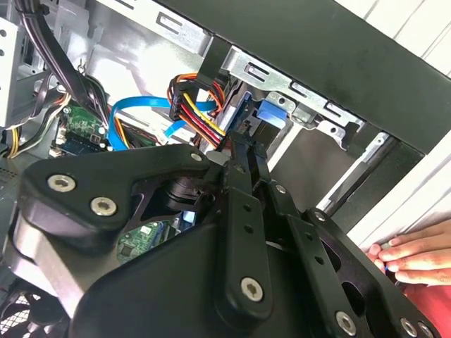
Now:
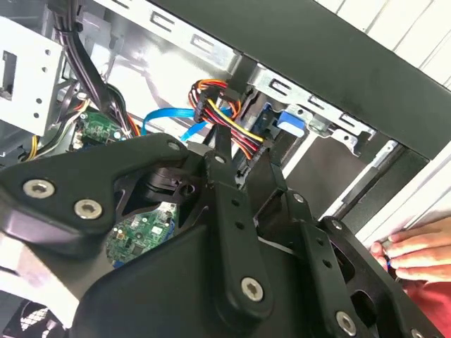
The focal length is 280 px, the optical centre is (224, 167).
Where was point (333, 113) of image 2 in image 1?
[317, 102]
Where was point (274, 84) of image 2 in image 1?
[250, 68]
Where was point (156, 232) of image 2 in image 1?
[145, 232]
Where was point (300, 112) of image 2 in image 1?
[282, 101]
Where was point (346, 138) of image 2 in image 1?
[333, 130]
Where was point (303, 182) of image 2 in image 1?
[294, 180]
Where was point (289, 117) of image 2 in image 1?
[271, 107]
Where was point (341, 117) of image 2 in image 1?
[326, 107]
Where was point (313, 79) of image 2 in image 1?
[292, 63]
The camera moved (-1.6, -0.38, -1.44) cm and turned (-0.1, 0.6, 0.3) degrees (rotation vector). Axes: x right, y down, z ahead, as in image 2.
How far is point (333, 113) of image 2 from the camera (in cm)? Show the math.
Match in image 1: (317, 102)
Lens distortion: small
Without the rotation = (317, 102) rotated by (0.1, -0.6, -0.3) degrees = (313, 101)
Parallax in x = 313 - 333 = -20 px
Pixels from centre = 313 - 224 = 89 px
Depth = (focal length * move right - pixels from centre * move ahead) / parallax = (280 * (-1.6) - 89 * (-1.44)) / (-20) = (-448 - (-128.16)) / (-20) = -319.84 / (-20) = 16.0 cm
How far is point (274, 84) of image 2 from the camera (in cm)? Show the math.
Match in image 1: (250, 68)
Lens distortion: small
Without the rotation = (250, 68) rotated by (0.1, -0.6, -0.3) degrees = (247, 67)
Parallax in x = 247 - 274 = -27 px
Pixels from centre = 247 - 224 = 23 px
Depth = (focal length * move right - pixels from centre * move ahead) / parallax = (280 * (-1.6) - 23 * (-1.44)) / (-27) = (-448 - (-33.12)) / (-27) = -414.88 / (-27) = 15.4 cm
